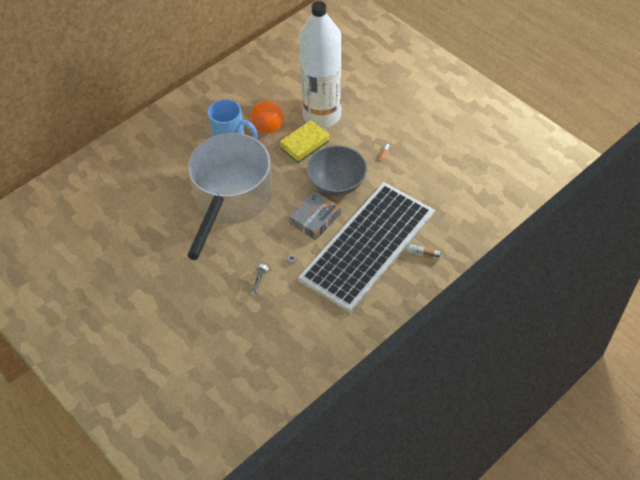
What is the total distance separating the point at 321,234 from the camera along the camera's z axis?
190.9cm

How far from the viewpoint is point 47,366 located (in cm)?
174.5

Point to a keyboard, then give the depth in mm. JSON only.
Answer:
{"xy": [366, 247], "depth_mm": 1869}

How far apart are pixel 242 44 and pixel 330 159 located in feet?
1.612

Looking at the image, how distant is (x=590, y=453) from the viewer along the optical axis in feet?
7.666

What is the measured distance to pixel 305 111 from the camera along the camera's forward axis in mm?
2068

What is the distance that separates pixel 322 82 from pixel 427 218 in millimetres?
367

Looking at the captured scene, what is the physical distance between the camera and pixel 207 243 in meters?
1.904

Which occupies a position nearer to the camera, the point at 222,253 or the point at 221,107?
the point at 222,253

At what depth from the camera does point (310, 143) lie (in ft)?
6.638

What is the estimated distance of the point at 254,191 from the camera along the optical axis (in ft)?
6.148

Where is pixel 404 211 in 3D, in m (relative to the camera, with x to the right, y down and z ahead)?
(0.175, -0.059, 1.920)

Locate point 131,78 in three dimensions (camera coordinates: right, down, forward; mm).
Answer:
(-429, -368, 2106)

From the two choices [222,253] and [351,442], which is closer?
[351,442]

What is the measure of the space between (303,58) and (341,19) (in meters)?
0.404

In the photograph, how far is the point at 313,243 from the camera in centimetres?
189.8

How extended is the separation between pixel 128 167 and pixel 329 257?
1.671 ft

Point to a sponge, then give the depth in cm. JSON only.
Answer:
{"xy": [304, 141], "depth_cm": 202.7}

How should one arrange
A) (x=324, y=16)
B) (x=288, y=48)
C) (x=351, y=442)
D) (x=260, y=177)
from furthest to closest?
1. (x=288, y=48)
2. (x=260, y=177)
3. (x=324, y=16)
4. (x=351, y=442)
